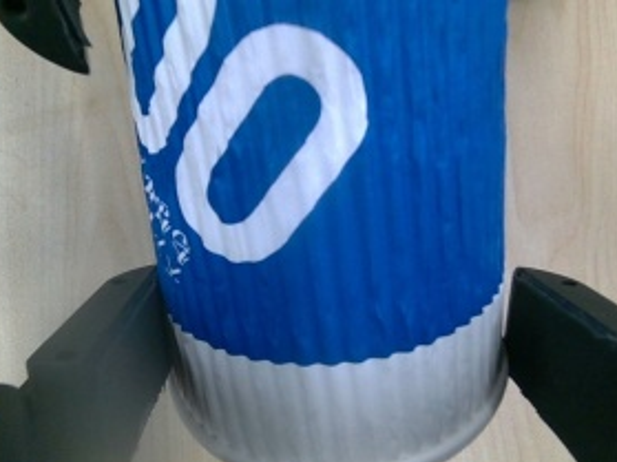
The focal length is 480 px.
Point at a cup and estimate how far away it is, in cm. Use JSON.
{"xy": [319, 105], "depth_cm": 5.2}
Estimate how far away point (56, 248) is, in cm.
17.6
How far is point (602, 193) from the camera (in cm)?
19.4
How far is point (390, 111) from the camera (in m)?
0.05
